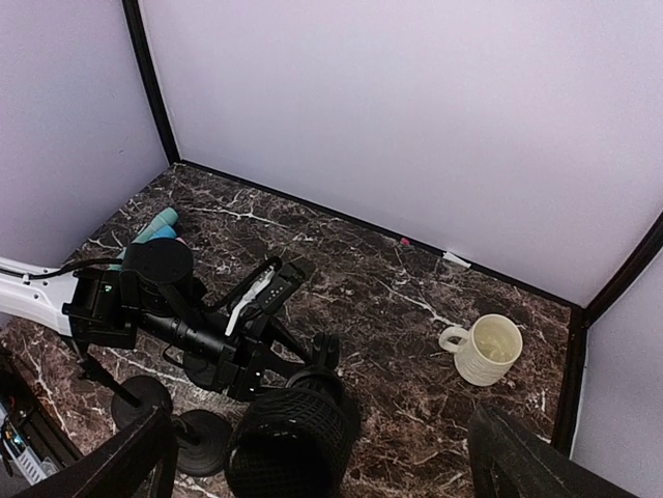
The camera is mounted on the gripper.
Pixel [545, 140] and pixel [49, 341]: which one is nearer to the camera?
pixel [545, 140]

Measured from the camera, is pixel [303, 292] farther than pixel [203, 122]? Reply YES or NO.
NO

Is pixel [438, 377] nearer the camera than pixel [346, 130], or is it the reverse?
pixel [438, 377]

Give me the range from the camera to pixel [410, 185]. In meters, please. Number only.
0.682

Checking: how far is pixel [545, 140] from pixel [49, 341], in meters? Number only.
1.013

